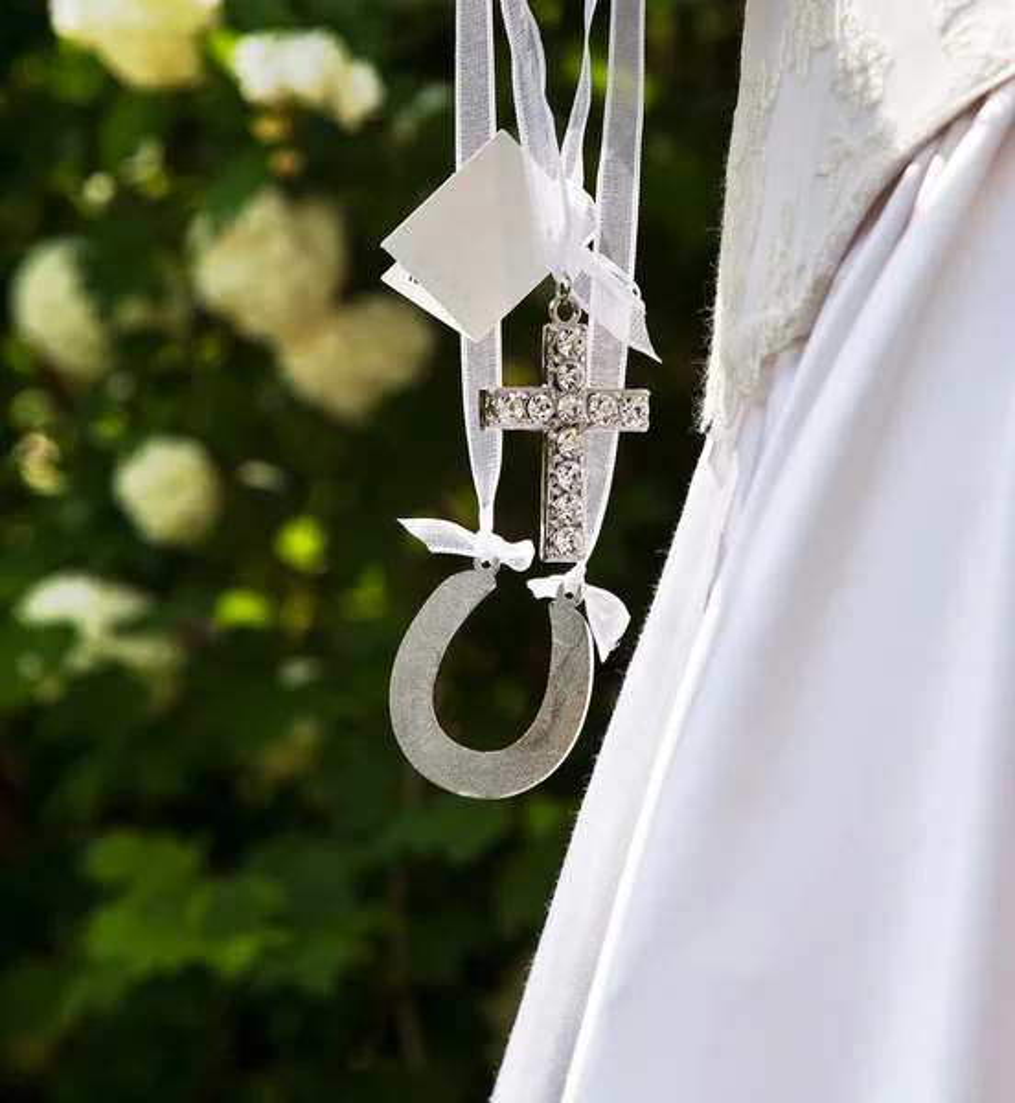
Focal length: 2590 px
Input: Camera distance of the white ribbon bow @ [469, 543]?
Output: 55.6 centimetres or so.
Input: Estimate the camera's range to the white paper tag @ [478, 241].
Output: 54.7 centimetres from the camera.
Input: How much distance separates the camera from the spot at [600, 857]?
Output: Its depth is about 56.1 centimetres.
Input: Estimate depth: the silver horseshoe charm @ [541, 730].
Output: About 55.6 centimetres from the camera.
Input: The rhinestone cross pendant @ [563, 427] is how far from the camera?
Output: Approximately 55.1 centimetres.
